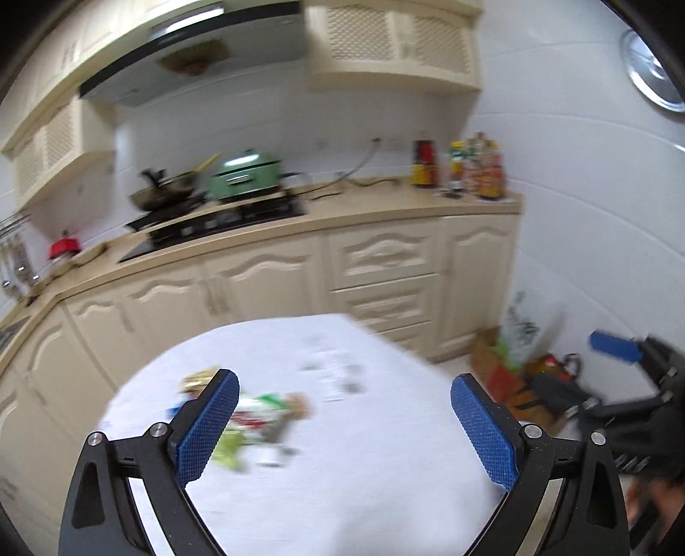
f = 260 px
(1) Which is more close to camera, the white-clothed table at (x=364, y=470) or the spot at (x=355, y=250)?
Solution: the white-clothed table at (x=364, y=470)
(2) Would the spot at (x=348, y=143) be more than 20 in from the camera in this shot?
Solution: yes
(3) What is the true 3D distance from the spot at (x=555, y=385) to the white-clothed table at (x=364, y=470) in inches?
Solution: 31.8 in
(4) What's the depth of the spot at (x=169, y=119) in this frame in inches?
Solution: 35.5 in
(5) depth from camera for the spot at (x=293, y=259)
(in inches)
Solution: 33.1 in
